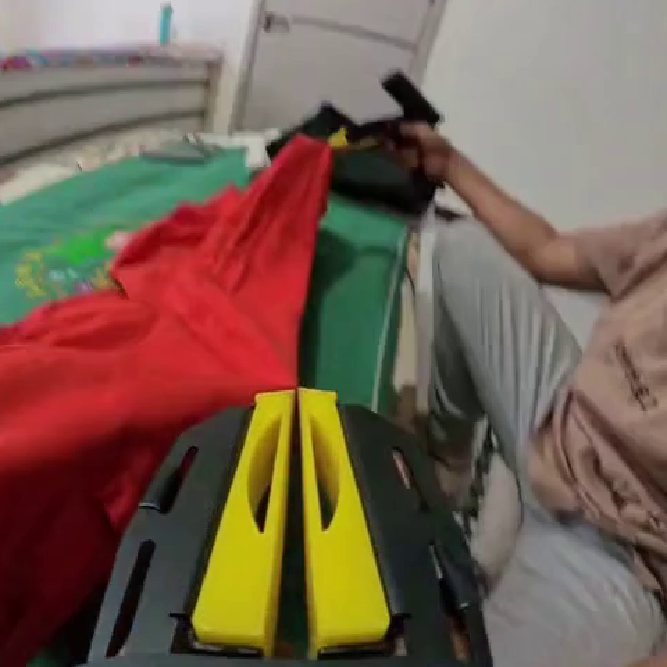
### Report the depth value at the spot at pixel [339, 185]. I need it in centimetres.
87.7 centimetres

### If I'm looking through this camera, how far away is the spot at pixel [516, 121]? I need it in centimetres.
213.1 centimetres

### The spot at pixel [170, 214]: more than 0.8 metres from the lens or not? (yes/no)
No

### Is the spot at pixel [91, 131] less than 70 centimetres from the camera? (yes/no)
No

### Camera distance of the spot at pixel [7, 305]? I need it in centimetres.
35.9 centimetres

